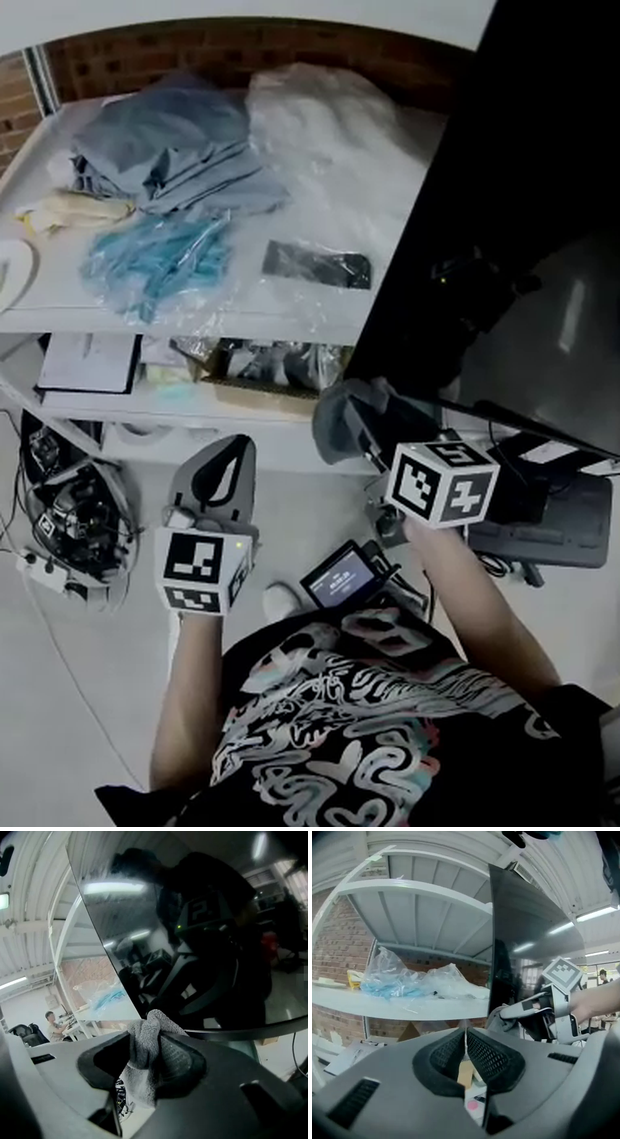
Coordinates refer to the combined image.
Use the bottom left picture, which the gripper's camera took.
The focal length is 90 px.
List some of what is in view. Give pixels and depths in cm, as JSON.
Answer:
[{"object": "crumpled grey cloth", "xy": [147, 1048], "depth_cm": 8.1}]

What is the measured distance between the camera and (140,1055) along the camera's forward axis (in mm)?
80

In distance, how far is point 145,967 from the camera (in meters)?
0.092

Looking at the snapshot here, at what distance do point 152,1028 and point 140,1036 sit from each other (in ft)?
0.052

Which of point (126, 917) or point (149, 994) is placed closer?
point (126, 917)

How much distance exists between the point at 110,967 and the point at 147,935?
118.7 cm

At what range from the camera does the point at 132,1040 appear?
0.285 ft

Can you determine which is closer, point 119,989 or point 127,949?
point 127,949

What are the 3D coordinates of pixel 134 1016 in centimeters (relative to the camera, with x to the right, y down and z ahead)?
(-4.5, 7.5, 20.5)

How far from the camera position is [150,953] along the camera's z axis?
3.29 inches

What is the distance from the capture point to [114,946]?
9.7cm

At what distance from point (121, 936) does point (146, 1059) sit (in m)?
0.134

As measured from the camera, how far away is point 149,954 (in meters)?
0.084

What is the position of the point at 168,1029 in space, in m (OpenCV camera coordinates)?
(0.017, 0.049, 0.094)

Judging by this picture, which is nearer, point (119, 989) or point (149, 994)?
point (149, 994)

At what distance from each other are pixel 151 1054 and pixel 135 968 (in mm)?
94

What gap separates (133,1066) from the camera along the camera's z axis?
81mm

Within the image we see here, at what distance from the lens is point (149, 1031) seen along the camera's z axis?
84 millimetres
